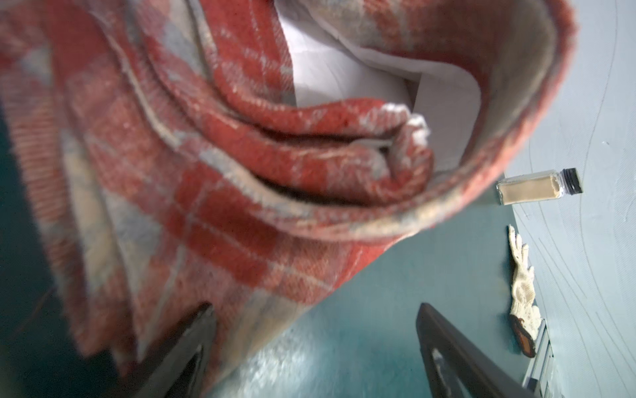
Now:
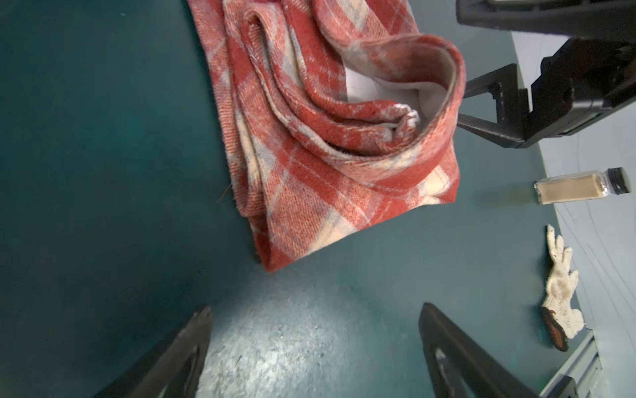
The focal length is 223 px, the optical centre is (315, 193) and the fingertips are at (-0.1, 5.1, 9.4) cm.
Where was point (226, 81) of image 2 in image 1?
[40, 70]
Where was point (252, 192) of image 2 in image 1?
[98, 310]
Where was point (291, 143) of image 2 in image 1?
[195, 186]
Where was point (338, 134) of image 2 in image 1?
[282, 164]
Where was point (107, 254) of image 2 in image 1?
out of view
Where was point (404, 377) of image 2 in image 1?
out of view
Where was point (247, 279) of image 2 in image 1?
out of view
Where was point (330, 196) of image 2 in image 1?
[254, 275]
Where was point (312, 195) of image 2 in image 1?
[224, 279]
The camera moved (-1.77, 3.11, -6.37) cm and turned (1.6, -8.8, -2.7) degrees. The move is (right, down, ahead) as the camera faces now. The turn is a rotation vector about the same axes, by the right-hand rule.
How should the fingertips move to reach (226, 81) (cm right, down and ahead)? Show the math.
In image 1: (40, 70)
Lens distortion: small
Without the rotation = (40, 70) rotated by (-1.6, 8.8, 2.7) degrees = (121, 85)
Shift in x = 121 - 226 = -105 px
Pixels from centre = 121 - 315 = -194 px
Depth = (focal length × move right - pixels from centre × move ahead) / shift = (223 × (-1.77) - (-194) × (-6.37)) / (-105) = (-394.71 - 1235.78) / (-105) = -1630.49 / (-105) = 15.5 cm
Right of the camera ≈ -6.2 cm
Down from the camera ≈ -7.3 cm
Offset = (right, down, depth) - fingertips = (-6.2, -7.3, 15.5) - (-0.1, 5.1, 9.4) = (-6.1, -12.4, 6.1) cm
Between the fingers? no
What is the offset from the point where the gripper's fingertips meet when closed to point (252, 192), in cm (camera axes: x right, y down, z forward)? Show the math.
In image 1: (98, 310)
Lens distortion: small
Without the rotation = (98, 310) rotated by (-1.6, 8.8, 2.7) degrees = (150, 294)
Shift in x = 150 - 252 = -102 px
Pixels from centre = 150 - 315 = -165 px
Depth = (focal length × move right - pixels from centre × move ahead) / shift = (223 × (-1.77) - (-165) × (-6.37)) / (-102) = (-394.71 - 1051.05) / (-102) = -1445.76 / (-102) = 14.2 cm
Right of the camera = (x - centre x) × depth / focal length = (252 - 315) × 14.2 / 223 = -4.0 cm
Down from the camera = (y - centre y) × depth / focal length = (192 - 193) × 14.2 / 223 = -0.1 cm
Offset = (right, down, depth) - fingertips = (-4.0, -0.1, 14.2) - (-0.1, 5.1, 9.4) = (-3.9, -5.2, 4.8) cm
Between the fingers? no
